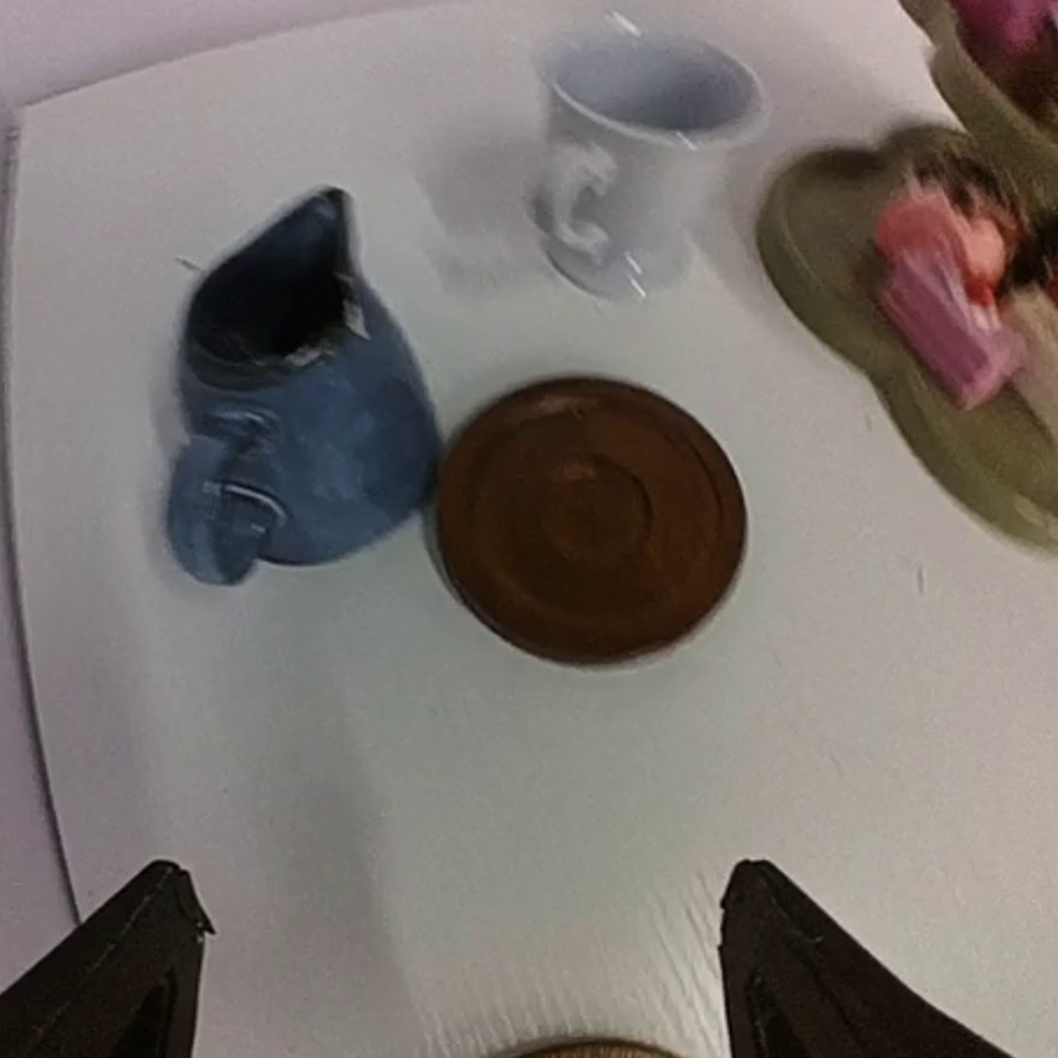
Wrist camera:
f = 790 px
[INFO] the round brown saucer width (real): 11.0 cm
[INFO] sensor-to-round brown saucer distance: 27.2 cm
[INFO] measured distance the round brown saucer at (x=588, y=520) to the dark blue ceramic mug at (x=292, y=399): 11.3 cm
